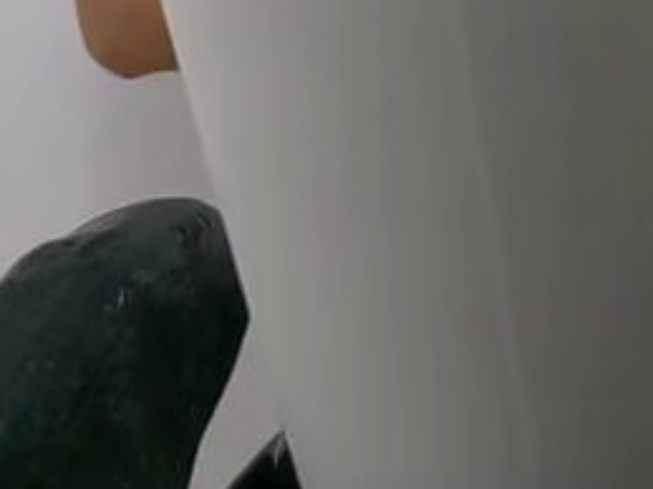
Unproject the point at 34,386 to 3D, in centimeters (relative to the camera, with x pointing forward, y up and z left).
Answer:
(6.9, -0.9, 1.8)

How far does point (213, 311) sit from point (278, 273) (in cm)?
2.1

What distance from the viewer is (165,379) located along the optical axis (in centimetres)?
8.1

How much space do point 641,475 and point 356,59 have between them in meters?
0.034

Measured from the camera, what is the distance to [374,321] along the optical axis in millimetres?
68

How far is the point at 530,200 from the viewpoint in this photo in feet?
0.202

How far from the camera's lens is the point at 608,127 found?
0.060 m

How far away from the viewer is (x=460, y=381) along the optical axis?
0.068 meters

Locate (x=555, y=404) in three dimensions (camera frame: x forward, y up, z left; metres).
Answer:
(0.067, -0.010, -0.015)

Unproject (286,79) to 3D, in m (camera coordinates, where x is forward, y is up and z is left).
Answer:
(0.062, 0.010, 0.003)

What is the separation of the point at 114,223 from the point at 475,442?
3.6 centimetres

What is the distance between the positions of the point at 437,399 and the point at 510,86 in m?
0.022

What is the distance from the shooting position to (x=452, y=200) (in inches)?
2.45

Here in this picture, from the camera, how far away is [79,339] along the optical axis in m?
0.073

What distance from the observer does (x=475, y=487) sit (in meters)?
0.071

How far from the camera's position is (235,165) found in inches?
2.73

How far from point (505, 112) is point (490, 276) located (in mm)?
11

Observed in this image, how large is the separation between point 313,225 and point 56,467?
21 mm
